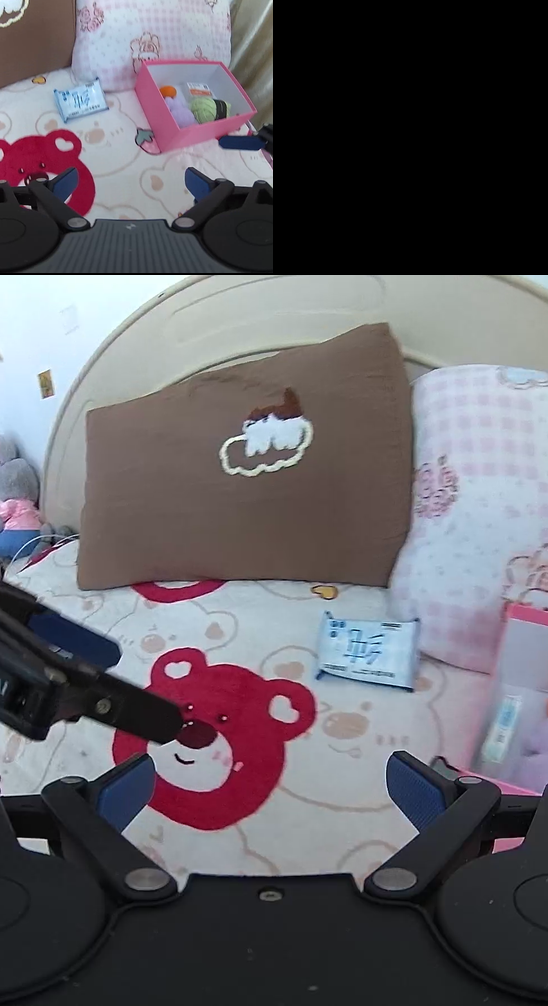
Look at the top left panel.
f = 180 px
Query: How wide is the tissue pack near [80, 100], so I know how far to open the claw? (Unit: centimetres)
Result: 7.4 cm.
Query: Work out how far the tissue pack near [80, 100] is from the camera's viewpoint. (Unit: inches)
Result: 16.7 in.
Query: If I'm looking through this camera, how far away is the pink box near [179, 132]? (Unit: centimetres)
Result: 34.3 cm.
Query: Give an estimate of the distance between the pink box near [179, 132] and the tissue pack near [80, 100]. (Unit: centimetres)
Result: 23.9 cm.
